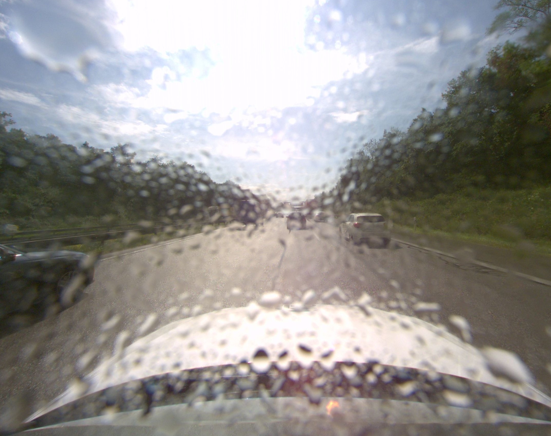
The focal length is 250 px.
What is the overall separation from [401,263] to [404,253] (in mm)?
2063

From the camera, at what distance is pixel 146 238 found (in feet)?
43.6

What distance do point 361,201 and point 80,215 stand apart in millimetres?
49431

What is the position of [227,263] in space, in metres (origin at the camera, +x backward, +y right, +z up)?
(-7.60, -1.40, -1.35)

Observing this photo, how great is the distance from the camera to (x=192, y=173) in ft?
265

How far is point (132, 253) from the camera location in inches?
404

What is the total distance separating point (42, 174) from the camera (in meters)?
48.3

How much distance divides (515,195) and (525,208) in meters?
2.79

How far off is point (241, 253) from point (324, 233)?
9.32m

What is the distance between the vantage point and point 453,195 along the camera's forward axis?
21.7m

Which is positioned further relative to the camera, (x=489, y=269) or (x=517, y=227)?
(x=517, y=227)

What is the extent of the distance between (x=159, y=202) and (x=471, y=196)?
65.4 metres

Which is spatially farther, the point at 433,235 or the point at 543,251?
the point at 433,235

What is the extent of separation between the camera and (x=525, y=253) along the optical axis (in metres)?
7.91

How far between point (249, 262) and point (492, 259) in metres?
7.42

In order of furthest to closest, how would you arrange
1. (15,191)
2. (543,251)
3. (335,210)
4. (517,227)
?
1. (335,210)
2. (15,191)
3. (517,227)
4. (543,251)

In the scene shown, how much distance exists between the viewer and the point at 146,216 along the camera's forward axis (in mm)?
56834

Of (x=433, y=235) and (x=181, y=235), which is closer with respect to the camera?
(x=433, y=235)

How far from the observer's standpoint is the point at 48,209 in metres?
36.5

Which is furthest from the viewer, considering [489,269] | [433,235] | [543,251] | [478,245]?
[433,235]

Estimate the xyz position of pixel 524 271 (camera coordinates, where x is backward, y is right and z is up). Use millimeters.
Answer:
(-5620, 5967, -1270)

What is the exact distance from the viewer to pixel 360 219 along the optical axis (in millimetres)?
10516

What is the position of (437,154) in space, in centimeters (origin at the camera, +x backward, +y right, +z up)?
(-2571, 1763, 681)
